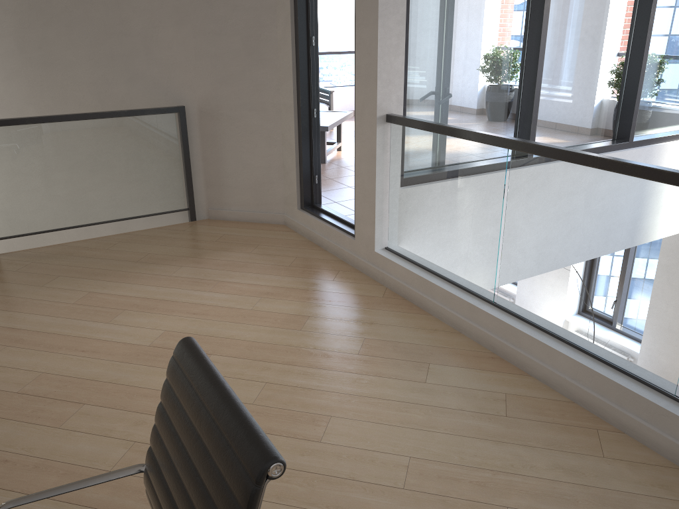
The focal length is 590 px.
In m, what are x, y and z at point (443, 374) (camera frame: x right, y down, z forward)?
(0.52, 0.59, 2.91)

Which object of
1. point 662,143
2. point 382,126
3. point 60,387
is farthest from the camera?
point 662,143

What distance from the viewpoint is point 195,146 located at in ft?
16.7

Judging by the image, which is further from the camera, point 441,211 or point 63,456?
point 441,211

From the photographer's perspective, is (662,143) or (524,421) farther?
(662,143)

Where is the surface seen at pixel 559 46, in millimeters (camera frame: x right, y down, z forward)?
(1680, -1589, 4481)

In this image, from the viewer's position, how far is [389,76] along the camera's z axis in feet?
11.8

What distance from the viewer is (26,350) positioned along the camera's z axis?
3154mm

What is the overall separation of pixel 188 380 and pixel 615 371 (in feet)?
6.77

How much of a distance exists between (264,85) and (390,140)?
1.52 meters

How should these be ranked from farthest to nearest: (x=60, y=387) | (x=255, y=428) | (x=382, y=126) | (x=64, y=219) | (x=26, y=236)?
(x=26, y=236) > (x=64, y=219) > (x=382, y=126) > (x=60, y=387) > (x=255, y=428)

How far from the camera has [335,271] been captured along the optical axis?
163 inches

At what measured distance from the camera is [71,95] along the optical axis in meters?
5.21

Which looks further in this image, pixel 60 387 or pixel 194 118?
pixel 194 118

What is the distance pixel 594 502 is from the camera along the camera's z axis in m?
2.12

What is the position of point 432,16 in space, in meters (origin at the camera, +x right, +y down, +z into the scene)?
(0.60, -1.54, 3.81)

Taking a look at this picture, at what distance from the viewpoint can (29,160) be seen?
4.45 m

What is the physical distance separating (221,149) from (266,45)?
958 mm

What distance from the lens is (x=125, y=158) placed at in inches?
189

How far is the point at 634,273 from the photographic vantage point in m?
2.42

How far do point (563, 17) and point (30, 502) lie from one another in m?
4.55

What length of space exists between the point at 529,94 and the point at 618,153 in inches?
46.5

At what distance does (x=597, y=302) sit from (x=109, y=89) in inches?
170
